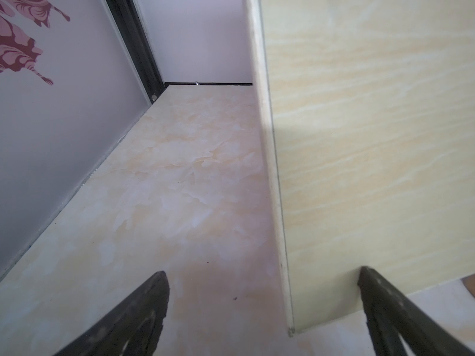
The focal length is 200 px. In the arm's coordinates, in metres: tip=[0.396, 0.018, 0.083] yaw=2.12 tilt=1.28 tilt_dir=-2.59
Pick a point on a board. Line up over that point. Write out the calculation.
Board: at (400, 90)
Spot straight below the gripper: (263, 320)
Offset right in the picture: about 0.048 m
Offset up in the picture: about 0.031 m
Picture right, in the arm's axes = (cos(yaw), sin(yaw)) = (cos(2.12), sin(2.12)) = (-0.522, 0.853)
Picture up, in the arm's axes = (-sin(yaw), cos(yaw)) = (-0.853, -0.522)
Move = offset right * picture right + offset up * picture up = 0.048 * (-0.522, 0.853) + 0.031 * (-0.853, -0.522) = (-0.051, 0.025) m
Target = tip + move = (0.396, 0.018) + (-0.051, 0.025) = (0.345, 0.043) m
Length of the move = sqrt((-0.051)^2 + 0.025^2) = 0.057 m
Lined up before the move (within 0.02 m)? 0.057 >= 0.02, so no
